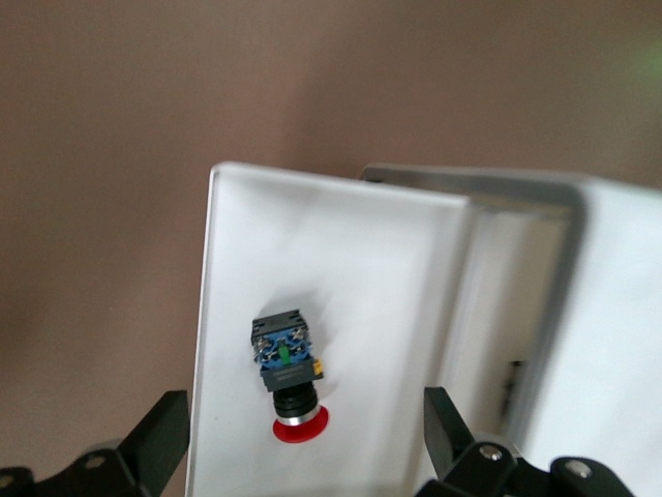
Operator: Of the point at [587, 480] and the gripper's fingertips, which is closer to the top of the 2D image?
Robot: The gripper's fingertips.
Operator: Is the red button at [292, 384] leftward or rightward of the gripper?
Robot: Left.
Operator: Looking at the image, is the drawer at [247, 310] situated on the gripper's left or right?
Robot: Left.
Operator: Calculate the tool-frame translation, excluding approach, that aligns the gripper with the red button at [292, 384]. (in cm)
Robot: 1.3 cm left; 3.0 cm down.
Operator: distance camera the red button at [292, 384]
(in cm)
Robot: 24.0 cm.
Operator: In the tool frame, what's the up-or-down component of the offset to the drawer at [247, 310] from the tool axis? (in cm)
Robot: 1.1 cm up.
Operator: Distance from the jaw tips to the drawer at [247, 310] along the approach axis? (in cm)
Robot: 9.3 cm.
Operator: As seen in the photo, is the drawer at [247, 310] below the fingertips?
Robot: No.
